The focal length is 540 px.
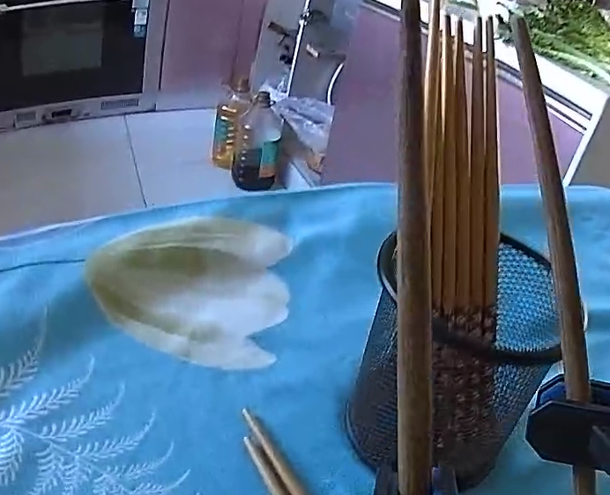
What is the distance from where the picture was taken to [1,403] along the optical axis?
0.24 meters

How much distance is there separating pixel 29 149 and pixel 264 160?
102.5 cm

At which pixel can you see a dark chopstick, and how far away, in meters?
(411,304), 0.113 meters

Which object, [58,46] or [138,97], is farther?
[138,97]

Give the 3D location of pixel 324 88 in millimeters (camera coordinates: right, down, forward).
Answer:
(51, -535, 1774)

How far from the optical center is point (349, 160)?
1.51 m

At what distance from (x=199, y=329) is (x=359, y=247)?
13.0 cm

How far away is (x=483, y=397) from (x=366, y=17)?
1345 millimetres

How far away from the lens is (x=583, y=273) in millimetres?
407

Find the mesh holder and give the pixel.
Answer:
(458, 382)

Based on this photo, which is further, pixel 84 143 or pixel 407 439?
pixel 84 143

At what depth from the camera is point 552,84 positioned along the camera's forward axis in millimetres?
787

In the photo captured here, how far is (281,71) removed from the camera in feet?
6.67

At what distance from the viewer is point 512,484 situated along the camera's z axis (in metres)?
0.23

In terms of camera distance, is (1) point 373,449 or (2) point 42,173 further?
(2) point 42,173

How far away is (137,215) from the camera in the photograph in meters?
0.35

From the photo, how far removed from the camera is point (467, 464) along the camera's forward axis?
0.725 feet

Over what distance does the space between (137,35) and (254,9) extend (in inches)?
20.10

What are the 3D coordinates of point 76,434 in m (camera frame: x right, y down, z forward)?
(-0.111, 0.082, 0.230)
